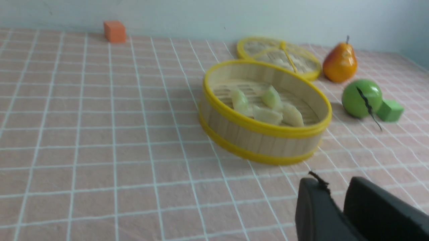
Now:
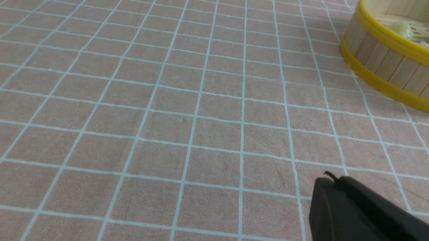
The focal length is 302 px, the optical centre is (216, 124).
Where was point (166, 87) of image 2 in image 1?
[35, 195]
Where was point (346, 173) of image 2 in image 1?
[207, 240]
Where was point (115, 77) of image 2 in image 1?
out of view
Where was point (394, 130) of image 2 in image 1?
[243, 187]
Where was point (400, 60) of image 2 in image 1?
[238, 130]
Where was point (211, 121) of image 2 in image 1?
[85, 222]
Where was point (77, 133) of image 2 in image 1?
out of view
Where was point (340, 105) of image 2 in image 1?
[200, 174]
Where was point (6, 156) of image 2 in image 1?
out of view
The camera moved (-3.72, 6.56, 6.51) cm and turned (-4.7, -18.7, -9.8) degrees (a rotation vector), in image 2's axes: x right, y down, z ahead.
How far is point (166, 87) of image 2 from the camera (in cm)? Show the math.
Same point in image 1: (35, 195)
Lens distortion: small
With the camera's turn undone = (35, 195) rotated by (4.7, 18.7, 9.8) degrees = (146, 142)
Disparity in y = 142 - 87 = 55 px
Pixels from centre = 142 - 124 = 18 px
Depth = (focal length * move down - pixels from centre * move ahead) / disparity = (302 * 6.56 - 18 * 6.51) / 55 = (1981.12 - 117.18) / 55 = 1863.94 / 55 = 33.9 cm
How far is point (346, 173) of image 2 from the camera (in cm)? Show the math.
Same point in image 1: (207, 240)
Lens distortion: small
With the camera's turn undone = (207, 240) rotated by (4.7, 18.7, 9.8) degrees = (288, 221)
Disparity in x = 288 - 346 = -58 px
Pixels from centre = 288 - 216 = 72 px
Depth = (focal length * move right - pixels from centre * move ahead) / disparity = (302 * (-3.72) - 72 * 6.51) / (-58) = (-1123.44 - 468.72) / (-58) = -1592.16 / (-58) = 27.5 cm
